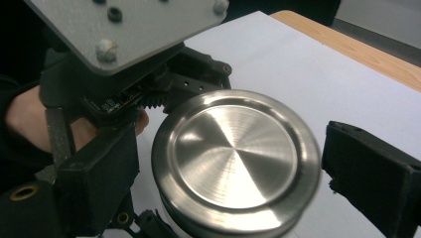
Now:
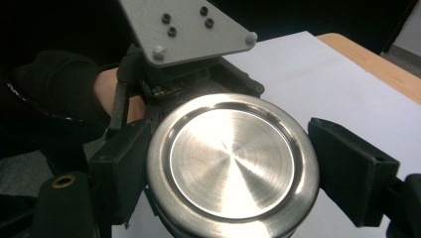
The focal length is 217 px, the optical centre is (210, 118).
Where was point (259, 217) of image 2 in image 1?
moved
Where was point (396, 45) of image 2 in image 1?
[337, 18]
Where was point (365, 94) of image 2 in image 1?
[326, 66]
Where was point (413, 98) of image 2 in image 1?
[366, 64]
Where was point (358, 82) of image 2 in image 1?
[317, 55]
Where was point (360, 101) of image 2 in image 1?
[322, 74]
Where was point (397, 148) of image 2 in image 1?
[363, 114]
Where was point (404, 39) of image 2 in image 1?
[344, 11]
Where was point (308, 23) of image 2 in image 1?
[258, 4]
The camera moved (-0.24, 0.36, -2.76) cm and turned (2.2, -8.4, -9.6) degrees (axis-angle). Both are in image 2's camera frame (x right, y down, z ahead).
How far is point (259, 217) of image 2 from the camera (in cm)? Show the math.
In image 1: it moved, so can't triangulate
Estimated depth ≈ 7.0 cm
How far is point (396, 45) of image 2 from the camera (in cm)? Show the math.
In image 1: (337, 18)
Lens distortion: small
With the camera's turn undone = (337, 18) rotated by (-2.2, 8.4, 9.6) degrees = (398, 45)
Disparity in x = 398 - 396 = 2 px, too small to triangulate
Estimated depth ≈ 149.9 cm
